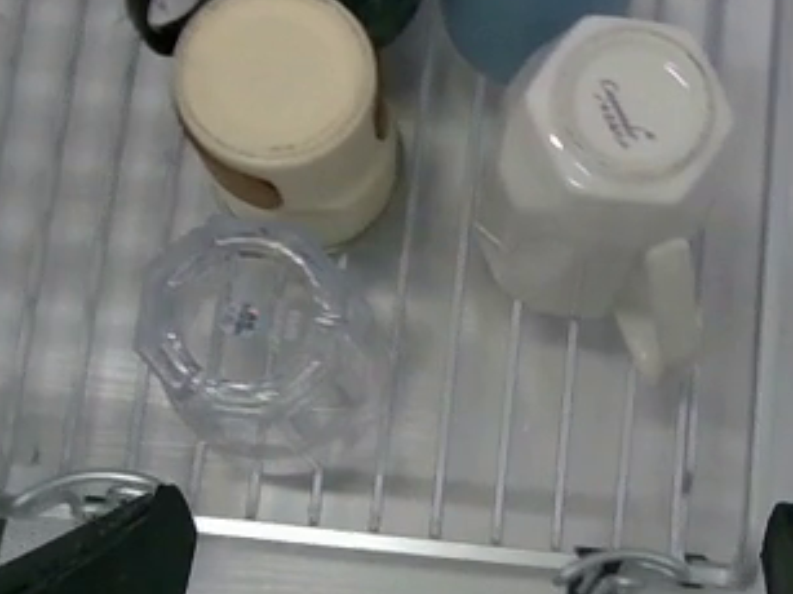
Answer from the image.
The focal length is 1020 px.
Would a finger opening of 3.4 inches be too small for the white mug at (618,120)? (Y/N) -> N
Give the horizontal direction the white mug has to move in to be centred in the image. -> left
